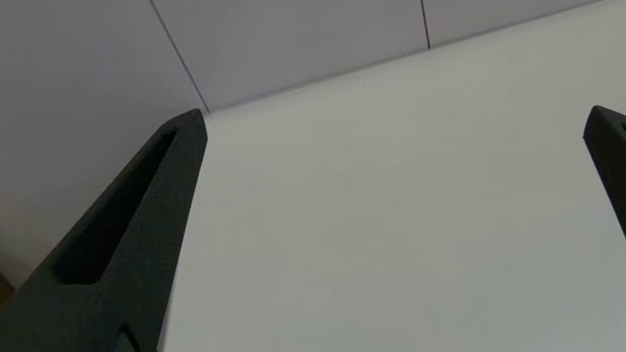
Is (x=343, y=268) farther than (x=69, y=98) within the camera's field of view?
No

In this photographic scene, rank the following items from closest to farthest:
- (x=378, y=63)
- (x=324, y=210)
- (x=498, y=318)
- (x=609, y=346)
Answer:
(x=609, y=346), (x=498, y=318), (x=324, y=210), (x=378, y=63)

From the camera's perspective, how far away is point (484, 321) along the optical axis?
18.61 inches

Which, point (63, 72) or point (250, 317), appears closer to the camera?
point (250, 317)

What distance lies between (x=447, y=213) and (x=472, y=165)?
3.35 inches

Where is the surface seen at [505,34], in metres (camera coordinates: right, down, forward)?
(0.328, -0.241, 0.814)

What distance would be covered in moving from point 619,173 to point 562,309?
1.358ft

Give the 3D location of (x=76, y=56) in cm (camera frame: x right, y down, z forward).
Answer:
(-36.4, -18.7, 81.2)

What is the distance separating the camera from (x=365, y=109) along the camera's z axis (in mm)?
767

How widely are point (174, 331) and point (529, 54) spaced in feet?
2.068

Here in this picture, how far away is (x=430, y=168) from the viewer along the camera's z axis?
0.638 metres

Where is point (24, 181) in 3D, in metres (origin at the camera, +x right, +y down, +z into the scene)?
(-0.524, 0.009, 0.981)

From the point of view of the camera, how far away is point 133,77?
0.841 metres

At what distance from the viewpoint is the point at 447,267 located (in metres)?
0.526

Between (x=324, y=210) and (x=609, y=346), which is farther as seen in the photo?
(x=324, y=210)

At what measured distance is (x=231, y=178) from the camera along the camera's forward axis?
73.5 centimetres

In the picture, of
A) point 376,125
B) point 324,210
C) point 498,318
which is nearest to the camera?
point 498,318

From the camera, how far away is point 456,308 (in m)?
0.491

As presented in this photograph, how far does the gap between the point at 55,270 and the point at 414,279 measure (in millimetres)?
480

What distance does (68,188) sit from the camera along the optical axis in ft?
3.270

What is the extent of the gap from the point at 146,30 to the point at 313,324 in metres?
0.522

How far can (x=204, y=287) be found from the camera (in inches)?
23.88

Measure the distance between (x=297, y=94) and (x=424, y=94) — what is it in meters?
0.217
